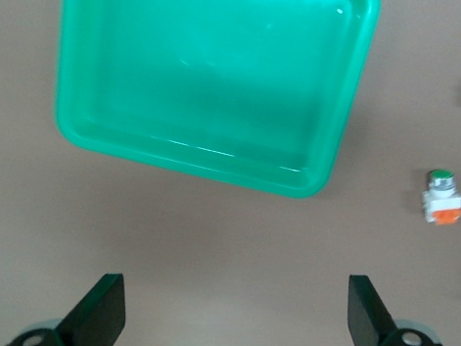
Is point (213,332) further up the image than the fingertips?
No.
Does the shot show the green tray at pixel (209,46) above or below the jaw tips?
The green tray at pixel (209,46) appears above the jaw tips in the shot.
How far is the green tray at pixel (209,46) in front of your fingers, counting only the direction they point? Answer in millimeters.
290 mm along the approach axis.
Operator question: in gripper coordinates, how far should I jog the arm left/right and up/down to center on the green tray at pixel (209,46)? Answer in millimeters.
Move 50 mm left and 145 mm up.
